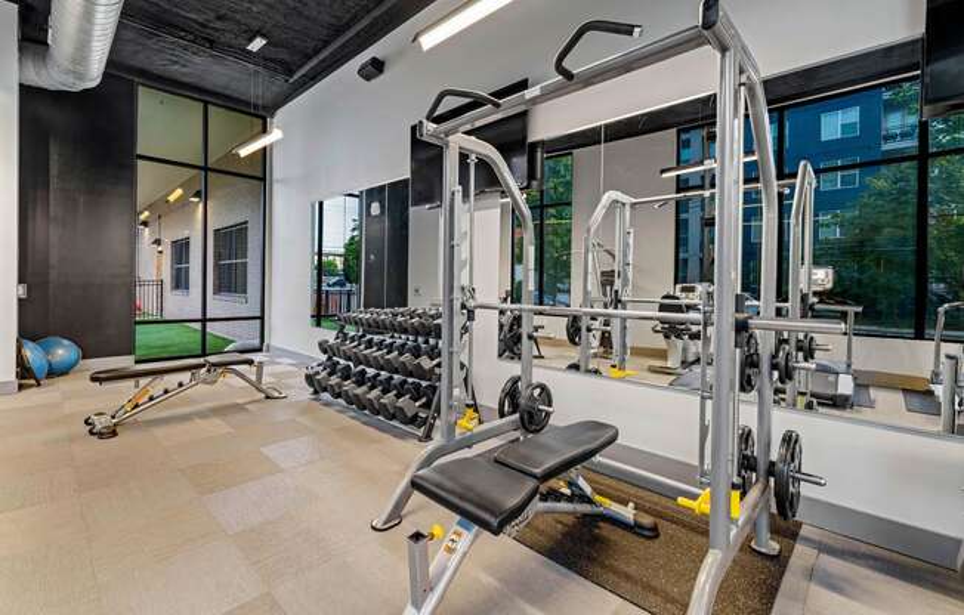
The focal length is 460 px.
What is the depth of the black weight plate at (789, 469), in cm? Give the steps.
Endpoints: (789, 430), (785, 520)
Actual size ~ 33.7 cm
Size in the image = sqrt((789 - 785)**2 + (520 - 430)**2) = 90 px
Distance from the camera = focal length * actual size / size in the image = 460 * 33.7 / 90 = 172.2 cm
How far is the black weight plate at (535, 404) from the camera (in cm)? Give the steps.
Endpoints: (535, 382), (535, 433)
Actual size ~ 26.5 cm
Size in the image = 433 - 382 = 51 px
Distance from the camera = focal length * actual size / size in the image = 460 * 26.5 / 51 = 239.0 cm
